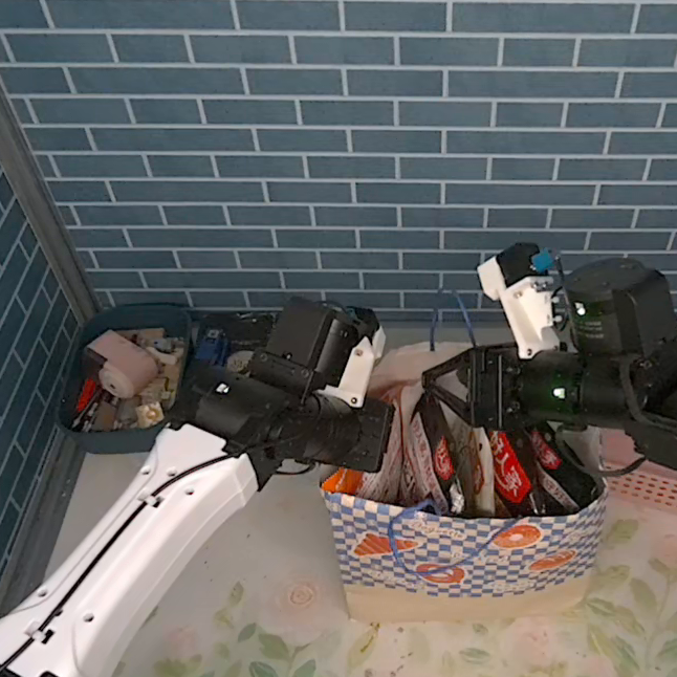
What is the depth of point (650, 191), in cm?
107.7
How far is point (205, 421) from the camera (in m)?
0.525
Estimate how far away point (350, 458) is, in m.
0.699
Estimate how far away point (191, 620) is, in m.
0.922
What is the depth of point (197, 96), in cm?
97.7
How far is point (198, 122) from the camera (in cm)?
100.2
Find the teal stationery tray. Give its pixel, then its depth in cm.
(133, 361), 110.8 cm
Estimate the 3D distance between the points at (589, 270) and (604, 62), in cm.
49.0
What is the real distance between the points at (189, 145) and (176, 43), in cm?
13.8
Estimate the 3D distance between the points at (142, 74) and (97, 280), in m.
0.360
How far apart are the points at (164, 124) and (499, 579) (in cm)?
71.3
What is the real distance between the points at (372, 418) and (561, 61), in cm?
53.3
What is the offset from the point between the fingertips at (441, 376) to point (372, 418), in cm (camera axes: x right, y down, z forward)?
-6.2, 3.8, -0.3
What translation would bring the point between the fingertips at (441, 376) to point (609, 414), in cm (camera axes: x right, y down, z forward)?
12.3, 3.1, -12.9
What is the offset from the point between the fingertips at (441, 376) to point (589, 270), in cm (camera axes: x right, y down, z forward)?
10.6, -7.3, -14.2
